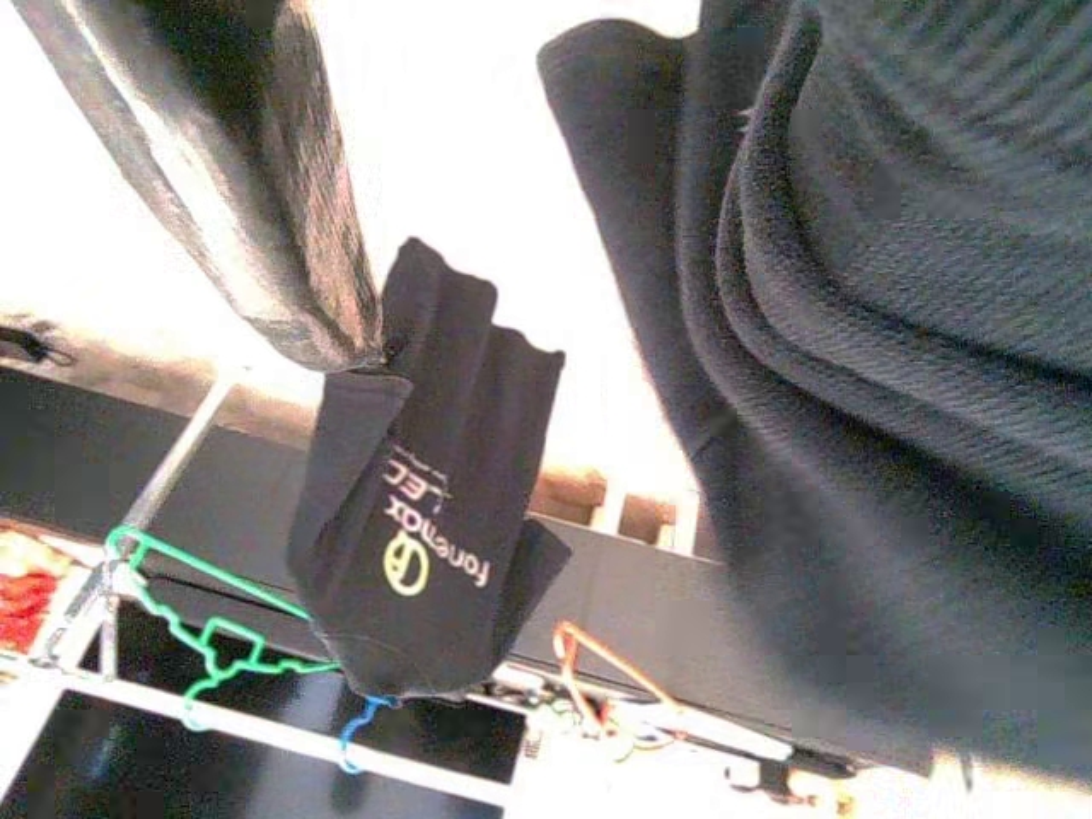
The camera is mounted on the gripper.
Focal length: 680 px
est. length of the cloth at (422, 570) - 22.2 inches.
